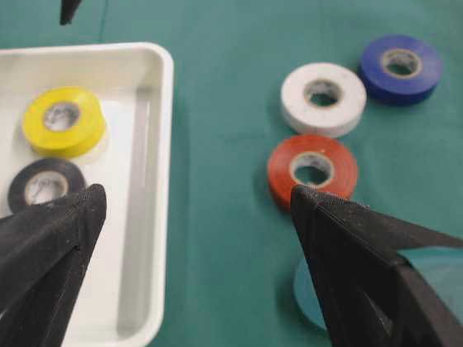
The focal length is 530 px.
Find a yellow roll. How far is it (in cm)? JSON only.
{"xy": [64, 124], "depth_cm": 49.0}
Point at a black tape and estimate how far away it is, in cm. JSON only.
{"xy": [57, 172], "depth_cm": 45.8}
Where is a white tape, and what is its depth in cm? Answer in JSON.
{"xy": [316, 84], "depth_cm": 49.4}
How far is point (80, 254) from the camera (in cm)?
14.4
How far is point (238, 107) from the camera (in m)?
0.505
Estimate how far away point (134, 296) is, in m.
0.414
